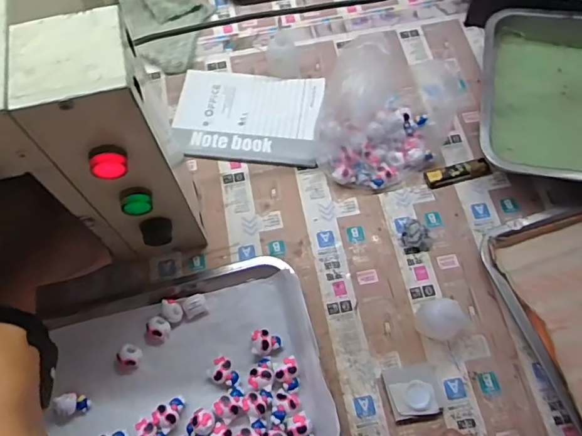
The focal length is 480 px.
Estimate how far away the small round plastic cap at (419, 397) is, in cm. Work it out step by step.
Endpoints: (418, 379), (418, 411)
True span ≈ 3.2 cm
Span in the image = 411 − 379 = 32 px
Depth = focal length × true span ÷ span in the image = 480 × 3.2 ÷ 32 = 48.0 cm
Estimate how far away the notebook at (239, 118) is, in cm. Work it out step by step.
Endpoints: (175, 111), (316, 123)
True span ≈ 19.0 cm
Span in the image = √((316 − 175)² + (123 − 111)²) = 142 px
Depth = focal length × true span ÷ span in the image = 480 × 19.0 ÷ 142 = 64.2 cm
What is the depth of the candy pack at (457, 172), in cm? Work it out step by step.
Endpoints: (425, 181), (489, 166)
True span ≈ 8.1 cm
Span in the image = √((489 − 425)² + (181 − 166)²) = 66 px
Depth = focal length × true span ÷ span in the image = 480 × 8.1 ÷ 66 = 58.9 cm
